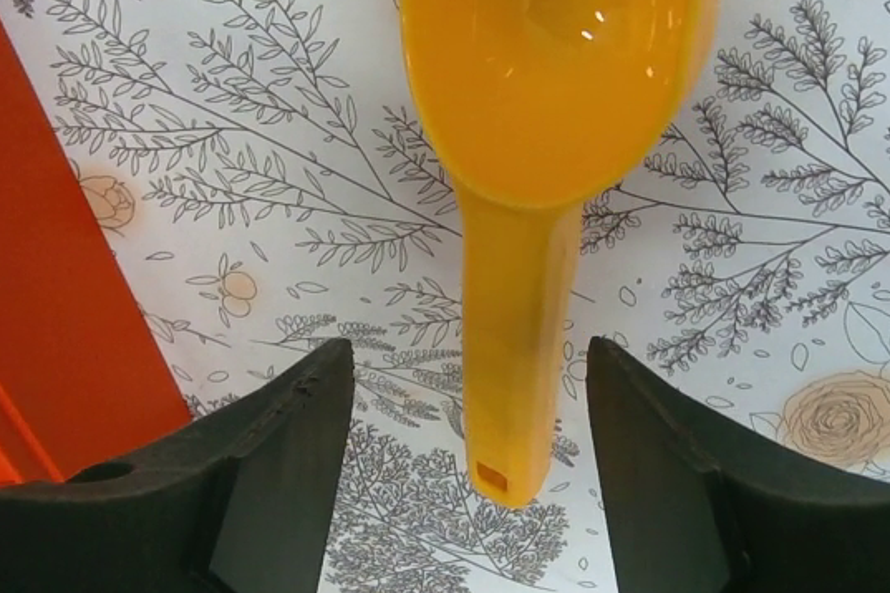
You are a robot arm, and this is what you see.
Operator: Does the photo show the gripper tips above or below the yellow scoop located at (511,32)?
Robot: below
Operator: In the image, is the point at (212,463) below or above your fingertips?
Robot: below
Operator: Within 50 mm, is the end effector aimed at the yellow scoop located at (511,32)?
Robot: no
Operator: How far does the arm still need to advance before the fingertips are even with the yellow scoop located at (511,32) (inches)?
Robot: 0.9 in
